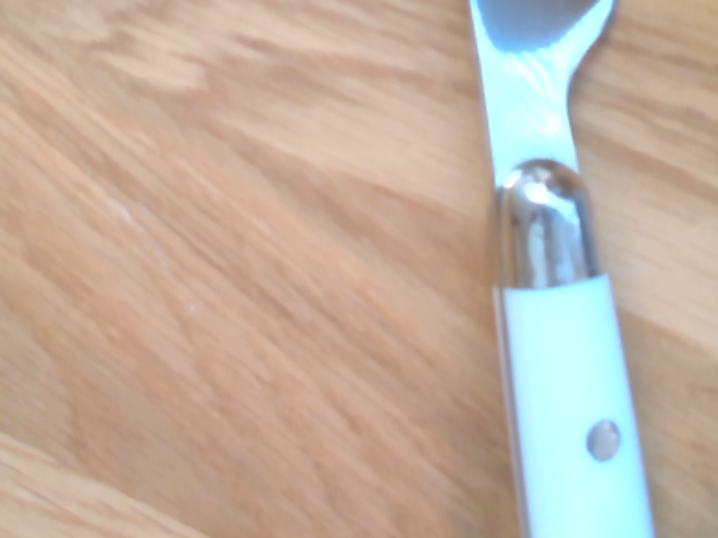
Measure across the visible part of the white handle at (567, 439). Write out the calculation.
Actual size ≈ 1.2 cm
Endpoints: (515, 447), (635, 430)
Size in the image = sqrt((635 - 515)^2 + (447 - 430)^2) = 121 px
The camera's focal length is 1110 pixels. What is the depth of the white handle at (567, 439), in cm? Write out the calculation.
Distance from the camera = focal length * actual size / size in the image = 1110 * 1.2 / 121 = 11.0 cm
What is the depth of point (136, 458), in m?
0.131
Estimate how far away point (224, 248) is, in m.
0.127
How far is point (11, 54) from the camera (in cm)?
12.6
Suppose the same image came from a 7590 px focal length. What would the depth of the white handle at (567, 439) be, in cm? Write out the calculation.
Distance from the camera = focal length * actual size / size in the image = 7590 * 1.2 / 121 = 75.3 cm
